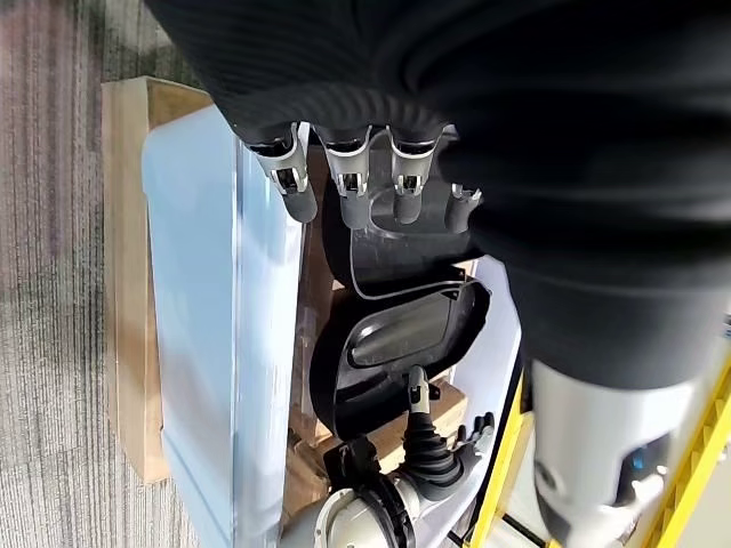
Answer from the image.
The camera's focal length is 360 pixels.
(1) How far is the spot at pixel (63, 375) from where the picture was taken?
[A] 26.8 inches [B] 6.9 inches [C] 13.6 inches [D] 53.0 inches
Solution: [A] 26.8 inches
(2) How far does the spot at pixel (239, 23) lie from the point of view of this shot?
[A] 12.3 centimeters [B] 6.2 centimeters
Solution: [B] 6.2 centimeters
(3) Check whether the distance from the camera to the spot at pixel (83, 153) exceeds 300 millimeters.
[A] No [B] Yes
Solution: [B] Yes
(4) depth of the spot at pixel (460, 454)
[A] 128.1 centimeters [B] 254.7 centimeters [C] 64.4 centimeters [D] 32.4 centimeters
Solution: [D] 32.4 centimeters
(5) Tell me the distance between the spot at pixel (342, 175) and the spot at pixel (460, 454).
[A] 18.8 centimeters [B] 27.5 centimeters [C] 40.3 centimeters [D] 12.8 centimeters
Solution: [B] 27.5 centimeters
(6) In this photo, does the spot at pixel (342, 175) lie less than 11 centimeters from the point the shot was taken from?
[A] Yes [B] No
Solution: [B] No
